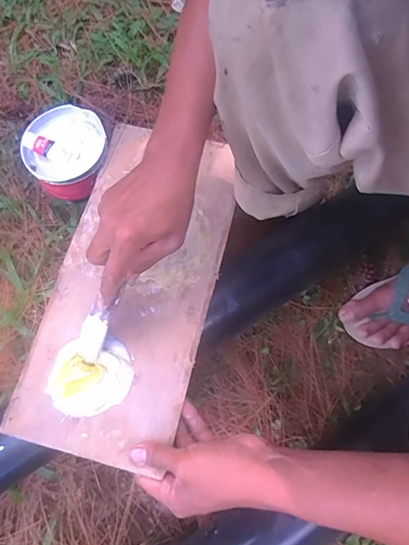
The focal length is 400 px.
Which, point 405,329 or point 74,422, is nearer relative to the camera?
point 74,422

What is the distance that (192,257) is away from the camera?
533 mm

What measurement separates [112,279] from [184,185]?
0.11 metres

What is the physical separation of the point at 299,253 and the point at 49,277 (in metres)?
0.37

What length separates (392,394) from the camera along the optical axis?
1.907 feet

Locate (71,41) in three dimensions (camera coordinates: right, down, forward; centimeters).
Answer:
(-25.3, -43.5, 72.5)

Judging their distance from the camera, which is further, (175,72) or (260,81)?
(175,72)

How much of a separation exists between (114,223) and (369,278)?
455 mm

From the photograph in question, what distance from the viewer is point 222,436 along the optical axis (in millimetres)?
570

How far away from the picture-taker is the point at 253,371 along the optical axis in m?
0.60

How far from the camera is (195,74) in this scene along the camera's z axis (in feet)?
1.27

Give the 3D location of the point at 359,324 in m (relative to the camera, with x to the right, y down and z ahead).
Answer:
(0.229, 0.078, 0.649)

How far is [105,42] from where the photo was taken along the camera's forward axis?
732 millimetres

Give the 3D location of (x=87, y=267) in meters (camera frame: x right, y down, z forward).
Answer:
(-0.152, -0.007, 0.500)

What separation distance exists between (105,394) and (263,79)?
33.3 cm

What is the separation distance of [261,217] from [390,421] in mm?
308

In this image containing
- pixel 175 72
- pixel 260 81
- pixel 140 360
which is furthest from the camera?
pixel 140 360

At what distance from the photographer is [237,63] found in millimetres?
295

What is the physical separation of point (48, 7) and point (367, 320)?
0.81 meters

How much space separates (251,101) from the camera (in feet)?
1.09

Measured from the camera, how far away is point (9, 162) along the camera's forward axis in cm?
63.2

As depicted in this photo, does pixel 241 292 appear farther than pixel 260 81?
Yes

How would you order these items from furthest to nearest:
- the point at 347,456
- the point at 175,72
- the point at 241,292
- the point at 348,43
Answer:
the point at 241,292 → the point at 175,72 → the point at 347,456 → the point at 348,43
